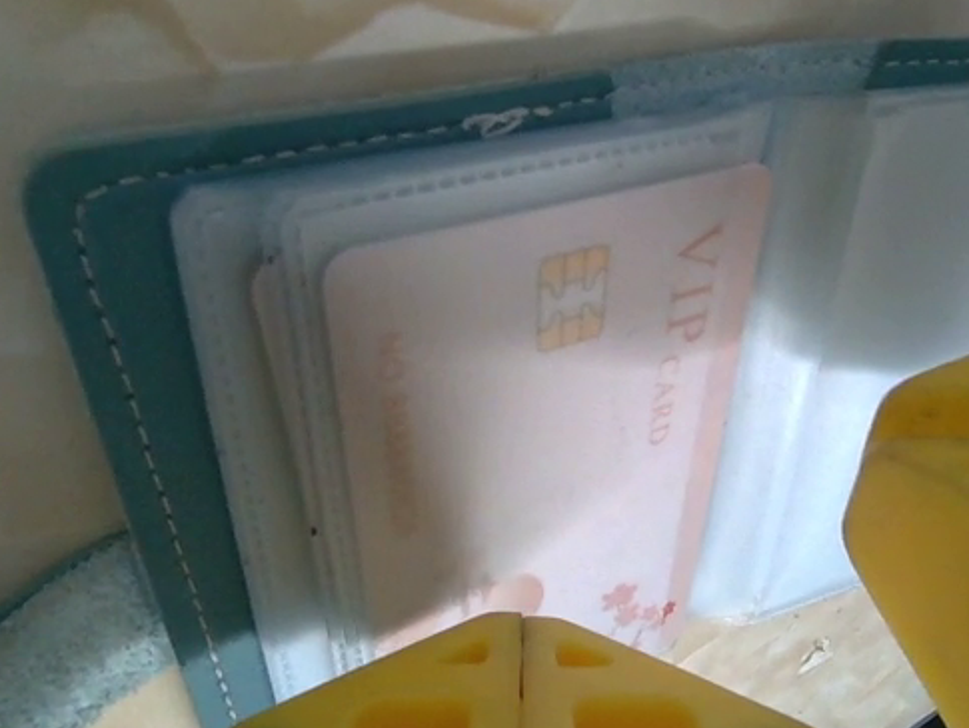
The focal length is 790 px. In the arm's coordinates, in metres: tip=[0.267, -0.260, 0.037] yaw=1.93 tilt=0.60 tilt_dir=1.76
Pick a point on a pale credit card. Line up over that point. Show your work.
Pale credit card: at (488, 423)
Going straight down, the gripper lands at: (477, 599)
Gap right in the picture ≈ 0.002 m
Gap up in the picture ≈ 0.027 m
Picture right, in the arm's axes = (cos(yaw), sin(yaw)) = (cos(1.93), sin(1.93)) = (-0.352, 0.936)
Picture up, in the arm's axes = (-sin(yaw), cos(yaw)) = (-0.936, -0.352)
Move = gap right × picture right + gap up × picture up = 0.002 × (-0.352, 0.936) + 0.027 × (-0.936, -0.352) = (-0.026, -0.008) m
Goal = tip + move = (0.267, -0.260) + (-0.026, -0.008) = (0.241, -0.268) m
Distance to move = √((-0.026)² + (-0.008)²) = 0.027 m
Already lined up (within 0.02 m)? 0.027 ≥ 0.02, so no
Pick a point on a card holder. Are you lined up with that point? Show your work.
Card holder: at (92, 343)
Going straight down, the gripper lands at: (477, 599)
Gap right in the picture ≈ -0.034 m
Gap up in the picture ≈ 0.044 m
Picture right, in the arm's axes = (cos(yaw), sin(yaw)) = (cos(1.93), sin(1.93)) = (-0.352, 0.936)
Picture up, in the arm's axes = (-sin(yaw), cos(yaw)) = (-0.936, -0.352)
Move = gap right × picture right + gap up × picture up = -0.034 × (-0.352, 0.936) + 0.044 × (-0.936, -0.352) = (-0.029, -0.047) m
Goal = tip + move = (0.267, -0.260) + (-0.029, -0.047) = (0.238, -0.307) m
Distance to move = √((-0.029)² + (-0.047)²) = 0.055 m
Lined up (within 0.02 m)? 0.055 ≥ 0.02, so no
